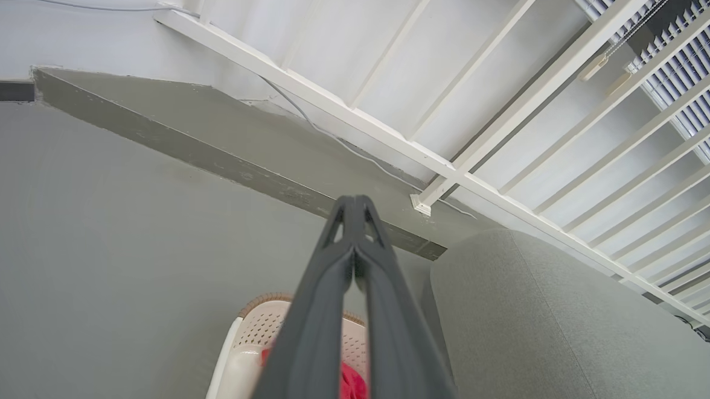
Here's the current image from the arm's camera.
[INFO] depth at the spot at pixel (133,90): 23.9 inches
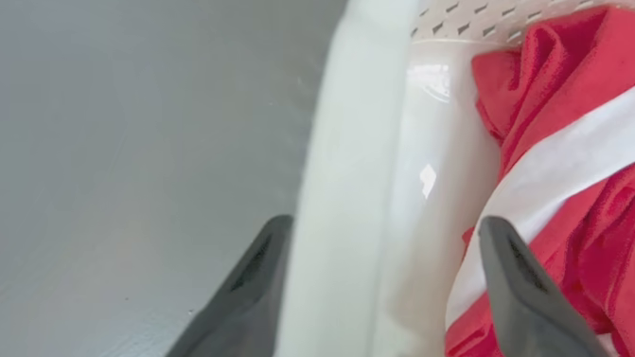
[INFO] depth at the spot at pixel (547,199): 5.6 inches
